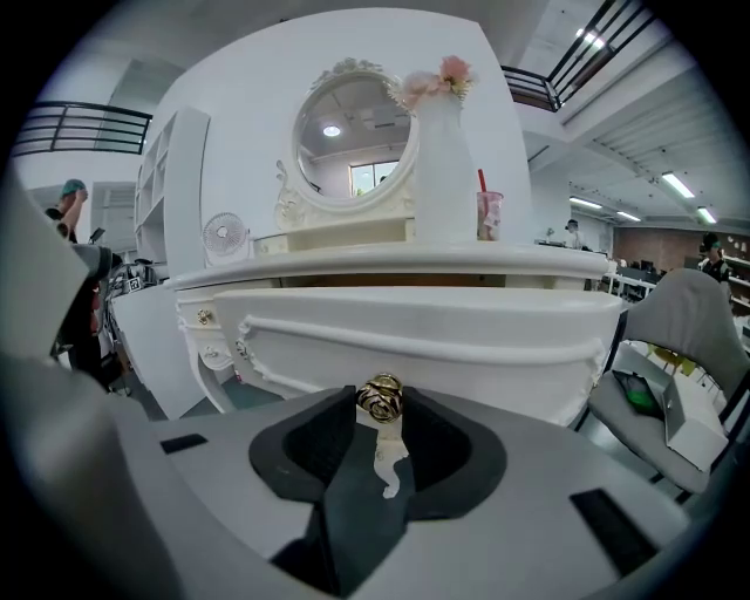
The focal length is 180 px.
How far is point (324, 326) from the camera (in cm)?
10.8
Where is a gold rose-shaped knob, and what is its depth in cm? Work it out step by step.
Position in the image: (379, 396)
Edges: (368, 382), (400, 414)
Size in pixels = √((400 - 368)² + (414 - 382)²) = 45 px
Physical size ≈ 2.2 cm
Distance from the camera = focal length · physical size / size in pixels = 180 · 2.2 / 45 = 8.8 cm
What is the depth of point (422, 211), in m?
0.236
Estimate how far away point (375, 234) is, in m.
0.520
